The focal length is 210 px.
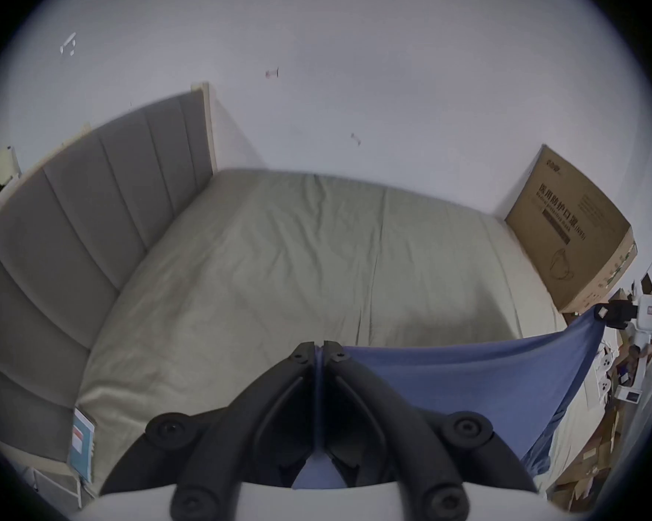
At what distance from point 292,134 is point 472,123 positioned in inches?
28.53

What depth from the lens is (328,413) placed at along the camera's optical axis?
0.290ft

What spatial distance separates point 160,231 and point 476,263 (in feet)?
3.216

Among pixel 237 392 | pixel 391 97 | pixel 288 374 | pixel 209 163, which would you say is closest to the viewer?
pixel 288 374

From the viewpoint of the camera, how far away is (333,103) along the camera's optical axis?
0.613 m

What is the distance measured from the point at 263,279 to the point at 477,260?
0.653m

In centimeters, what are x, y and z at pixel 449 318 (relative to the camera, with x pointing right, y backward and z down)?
(28.8, -42.7, 13.5)

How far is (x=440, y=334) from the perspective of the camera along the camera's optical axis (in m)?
0.399

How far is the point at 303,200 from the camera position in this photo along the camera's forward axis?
65.7 centimetres

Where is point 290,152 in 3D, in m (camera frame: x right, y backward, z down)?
(-0.138, -0.754, -0.429)

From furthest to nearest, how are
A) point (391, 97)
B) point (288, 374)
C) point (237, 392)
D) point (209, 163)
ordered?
point (209, 163), point (391, 97), point (237, 392), point (288, 374)

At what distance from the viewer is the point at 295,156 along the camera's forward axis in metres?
0.768

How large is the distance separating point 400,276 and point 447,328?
0.556 ft

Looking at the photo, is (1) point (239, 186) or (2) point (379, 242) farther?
(1) point (239, 186)

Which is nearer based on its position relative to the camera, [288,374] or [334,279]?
[288,374]

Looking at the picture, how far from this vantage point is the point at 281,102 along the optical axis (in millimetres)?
608

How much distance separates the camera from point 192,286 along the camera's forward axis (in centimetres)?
39.8

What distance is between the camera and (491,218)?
83.5cm

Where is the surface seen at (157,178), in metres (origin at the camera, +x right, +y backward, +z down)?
(-0.464, -0.430, -0.228)

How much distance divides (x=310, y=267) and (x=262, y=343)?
0.655 feet

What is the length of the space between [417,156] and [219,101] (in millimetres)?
808

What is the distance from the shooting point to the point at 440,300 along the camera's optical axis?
0.460 m

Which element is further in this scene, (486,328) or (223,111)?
(223,111)
